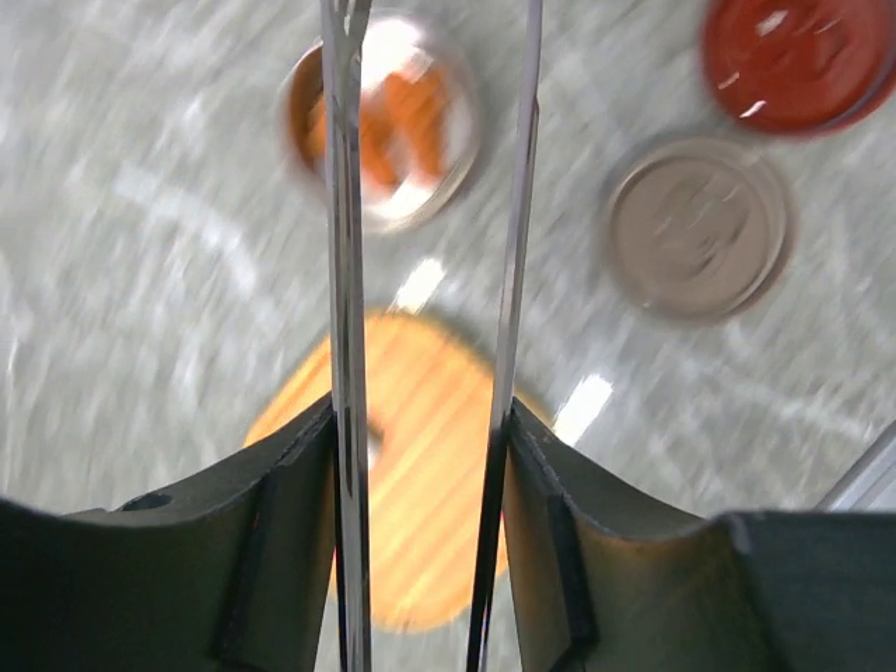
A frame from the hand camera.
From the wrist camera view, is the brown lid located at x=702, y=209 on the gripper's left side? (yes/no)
No

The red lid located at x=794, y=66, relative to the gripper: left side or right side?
right

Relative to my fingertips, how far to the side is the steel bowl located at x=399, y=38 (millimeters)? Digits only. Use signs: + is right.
-27

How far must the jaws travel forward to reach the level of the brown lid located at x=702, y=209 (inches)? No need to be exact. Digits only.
8

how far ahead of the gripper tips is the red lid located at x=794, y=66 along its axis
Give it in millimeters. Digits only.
252

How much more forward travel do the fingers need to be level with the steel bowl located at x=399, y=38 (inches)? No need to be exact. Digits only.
11

